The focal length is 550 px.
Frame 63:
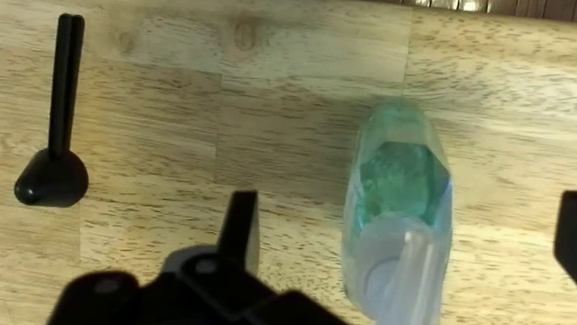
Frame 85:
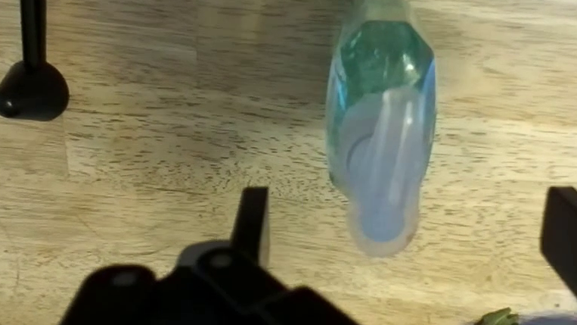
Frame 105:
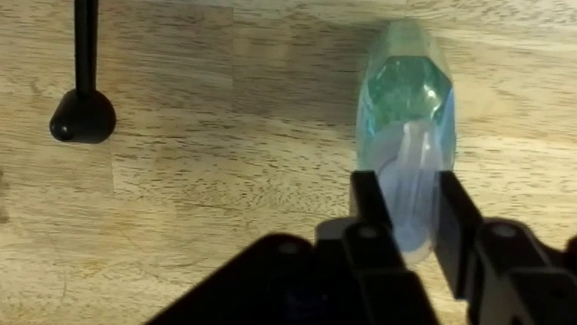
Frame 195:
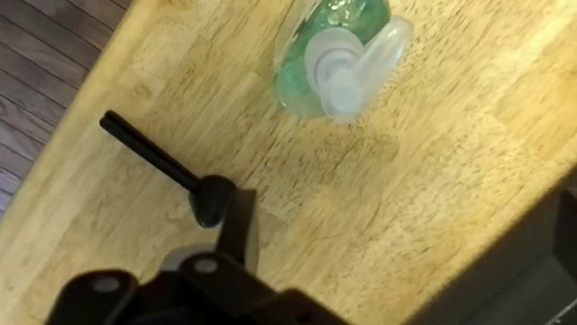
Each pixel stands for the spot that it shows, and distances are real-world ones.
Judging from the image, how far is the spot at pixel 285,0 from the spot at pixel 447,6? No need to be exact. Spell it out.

ten centimetres

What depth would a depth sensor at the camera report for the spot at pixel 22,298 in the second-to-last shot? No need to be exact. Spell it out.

forty-three centimetres

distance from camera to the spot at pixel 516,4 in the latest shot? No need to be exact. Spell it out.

thirty-five centimetres

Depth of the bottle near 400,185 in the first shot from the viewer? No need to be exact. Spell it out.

eighteen centimetres

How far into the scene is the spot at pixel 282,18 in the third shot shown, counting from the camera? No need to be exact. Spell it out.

thirty-two centimetres

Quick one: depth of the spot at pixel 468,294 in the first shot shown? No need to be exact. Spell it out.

thirty-two centimetres

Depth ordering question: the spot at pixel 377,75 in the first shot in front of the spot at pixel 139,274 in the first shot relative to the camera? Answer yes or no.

yes

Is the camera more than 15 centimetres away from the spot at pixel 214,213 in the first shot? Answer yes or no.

yes

